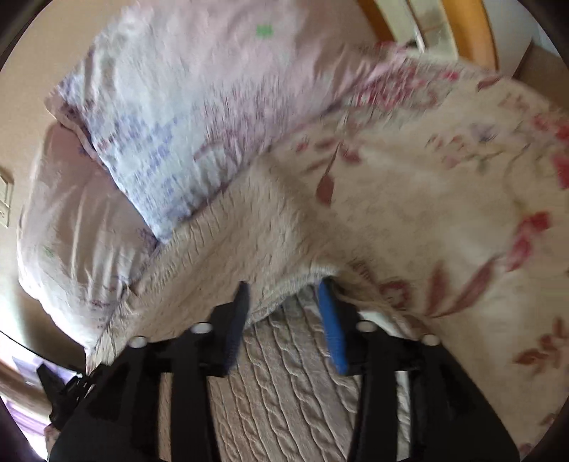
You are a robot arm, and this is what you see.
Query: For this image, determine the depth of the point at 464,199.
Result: 10.7 centimetres.
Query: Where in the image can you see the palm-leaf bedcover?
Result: Not visible.
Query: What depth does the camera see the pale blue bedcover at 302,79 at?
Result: No pale blue bedcover in this image.
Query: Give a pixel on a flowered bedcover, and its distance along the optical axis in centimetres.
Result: 445,199, 11.7 centimetres
